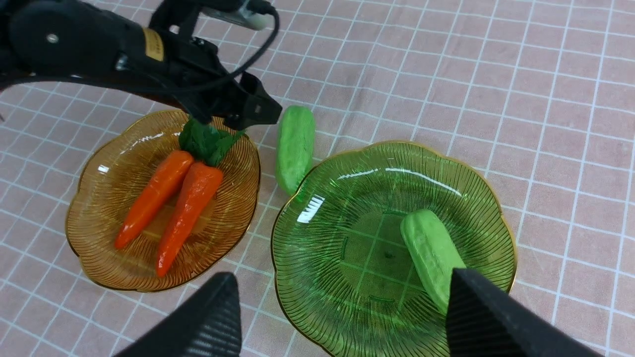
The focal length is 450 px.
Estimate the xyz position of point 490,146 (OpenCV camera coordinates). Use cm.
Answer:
(19.5, -4.8, 53.9)

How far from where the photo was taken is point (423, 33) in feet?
2.086

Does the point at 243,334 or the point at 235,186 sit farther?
the point at 235,186

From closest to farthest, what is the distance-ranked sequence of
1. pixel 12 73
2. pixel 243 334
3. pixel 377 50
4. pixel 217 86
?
pixel 12 73 → pixel 217 86 → pixel 243 334 → pixel 377 50

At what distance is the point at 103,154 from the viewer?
1.910ft

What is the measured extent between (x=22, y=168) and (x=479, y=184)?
2.141 feet

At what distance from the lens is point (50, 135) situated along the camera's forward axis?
69.8 centimetres

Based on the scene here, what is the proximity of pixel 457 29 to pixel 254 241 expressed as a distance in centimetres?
40.1

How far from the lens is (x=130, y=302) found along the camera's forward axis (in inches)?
20.99

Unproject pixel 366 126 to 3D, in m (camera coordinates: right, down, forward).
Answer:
(0.052, -0.078, 0.585)

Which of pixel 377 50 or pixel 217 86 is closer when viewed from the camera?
pixel 217 86

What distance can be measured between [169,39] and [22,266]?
1.353 feet

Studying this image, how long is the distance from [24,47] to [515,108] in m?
0.502

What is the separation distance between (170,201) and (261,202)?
0.119 metres

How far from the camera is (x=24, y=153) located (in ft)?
2.273

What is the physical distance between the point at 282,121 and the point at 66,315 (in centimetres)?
35.0

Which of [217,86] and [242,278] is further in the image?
[242,278]

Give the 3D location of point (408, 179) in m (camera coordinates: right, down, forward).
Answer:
(0.094, -0.009, 0.520)

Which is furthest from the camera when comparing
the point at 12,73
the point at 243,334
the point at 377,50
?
the point at 377,50

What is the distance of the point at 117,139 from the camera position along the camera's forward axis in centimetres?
59.2

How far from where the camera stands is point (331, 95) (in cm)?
62.0

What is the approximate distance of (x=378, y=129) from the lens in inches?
22.83

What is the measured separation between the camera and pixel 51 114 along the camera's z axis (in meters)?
0.719
